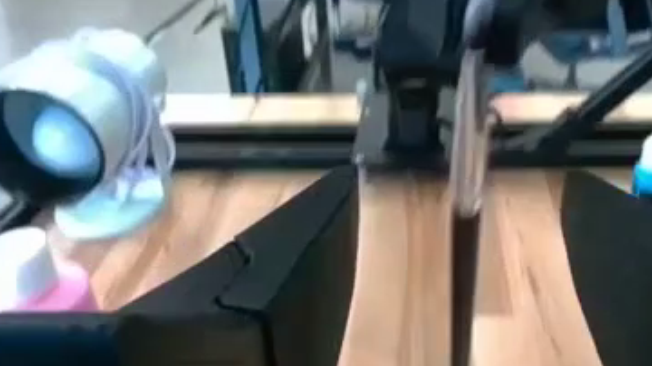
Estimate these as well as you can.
- Distance, please: fingertips to the pink bottle at (35, 283). Measure in centimetres. Answer in a sentence.
- Distance is 24.0 cm.
